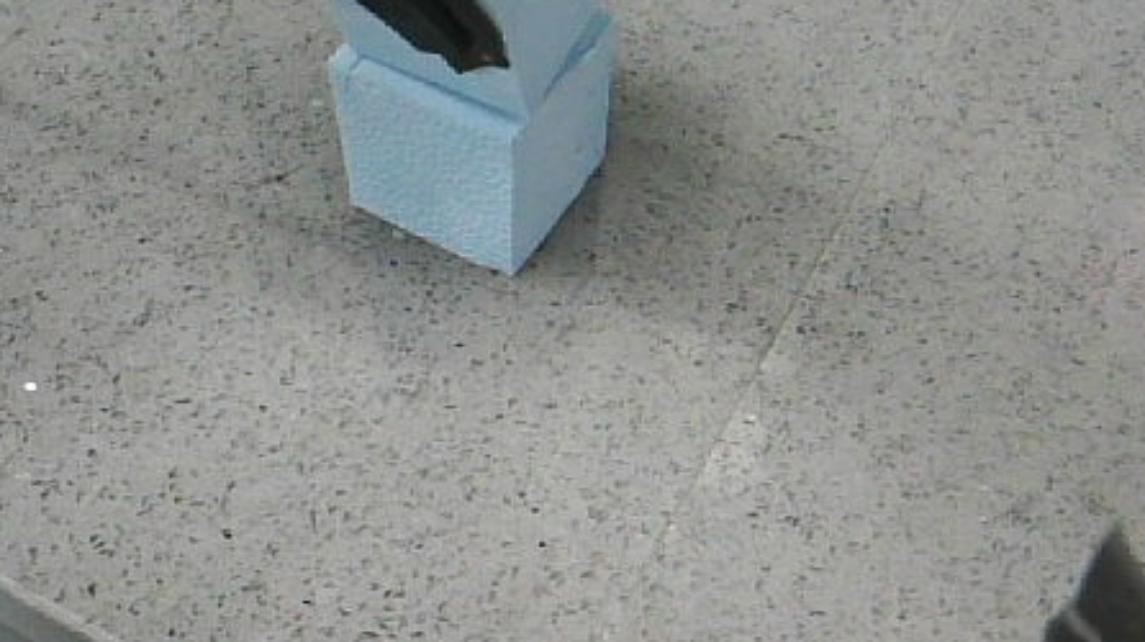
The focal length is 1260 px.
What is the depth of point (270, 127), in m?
0.42
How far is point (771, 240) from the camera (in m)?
0.41
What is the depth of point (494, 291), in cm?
38.7
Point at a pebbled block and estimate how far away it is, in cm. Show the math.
Pixel: (481, 181)
Edge pixels: (348, 169), (603, 139)
Span in the image = √((603 - 348)² + (169 - 139)²) = 257 px
Real span ≈ 7.9 cm
Distance from the camera = focal length × real span / span in the image = 1260 × 7.9 / 257 = 38.7 cm
